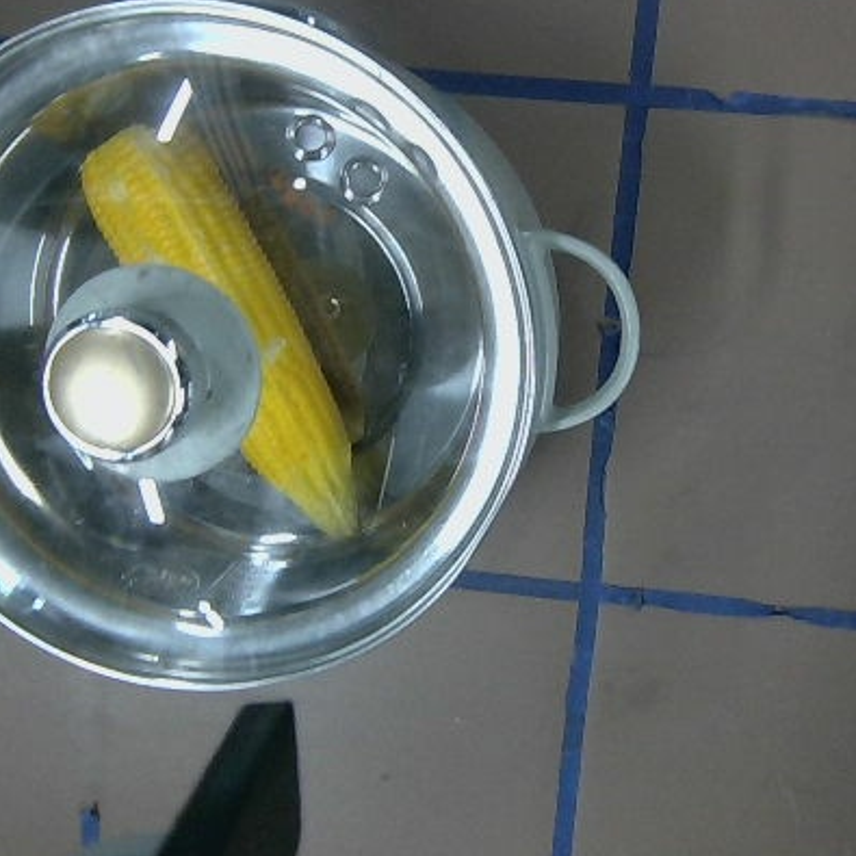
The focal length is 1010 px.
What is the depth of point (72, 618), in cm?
37.0
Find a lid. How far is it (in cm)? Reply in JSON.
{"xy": [193, 330], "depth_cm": 31.0}
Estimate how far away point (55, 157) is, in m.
0.373
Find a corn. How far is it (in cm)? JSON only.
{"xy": [159, 200], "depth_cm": 38.1}
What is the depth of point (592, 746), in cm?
50.0
